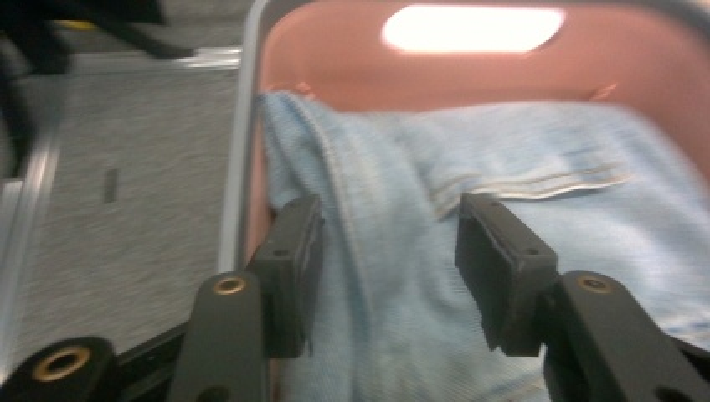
Between the spot at pixel 672,118 and the spot at pixel 273,32, the one more in the foreground is the spot at pixel 273,32.
Taking depth into account, the spot at pixel 228,74 and the spot at pixel 672,118 are 111 cm apart.
Of the spot at pixel 228,74 and the spot at pixel 303,195, the more distant from the viewpoint is the spot at pixel 228,74.
In this image, the depth of the spot at pixel 665,131 is roughly 17 cm.
In camera coordinates, the spot at pixel 642,211 has a depth of 14 cm.
The depth of the spot at pixel 218,191 is 92 cm.
distance from the spot at pixel 273,32 to the spot at pixel 218,191 is roughly 84 cm
